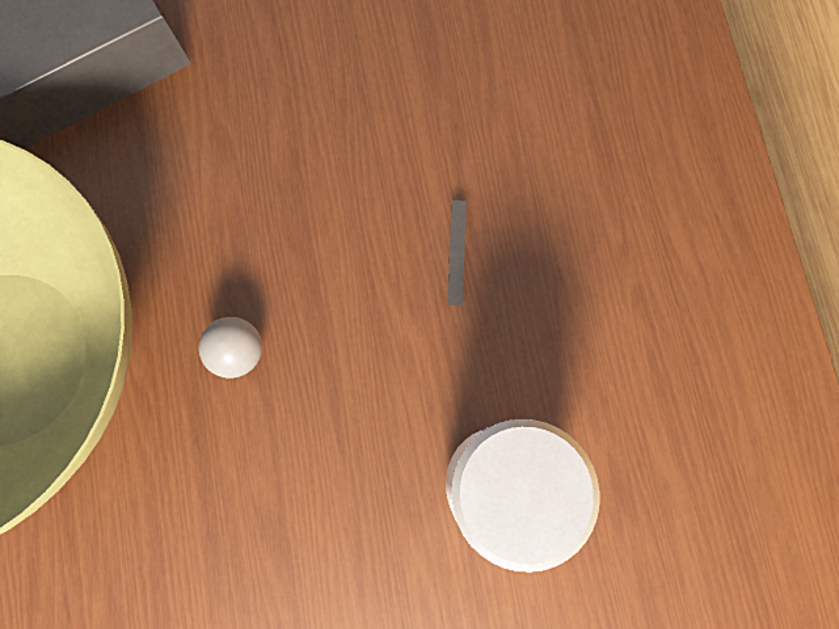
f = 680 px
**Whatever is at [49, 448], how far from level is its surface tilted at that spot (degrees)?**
42

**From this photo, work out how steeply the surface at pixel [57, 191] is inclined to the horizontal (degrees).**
65

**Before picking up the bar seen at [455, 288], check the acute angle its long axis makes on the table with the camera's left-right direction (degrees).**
87

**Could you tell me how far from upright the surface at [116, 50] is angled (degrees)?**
0

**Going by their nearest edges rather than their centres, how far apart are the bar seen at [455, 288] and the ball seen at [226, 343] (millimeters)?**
126

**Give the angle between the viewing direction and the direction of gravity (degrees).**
11

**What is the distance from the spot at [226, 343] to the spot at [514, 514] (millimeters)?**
206

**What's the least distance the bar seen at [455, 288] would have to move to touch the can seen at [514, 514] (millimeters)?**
85

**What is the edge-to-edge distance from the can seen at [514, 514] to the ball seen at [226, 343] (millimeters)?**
141

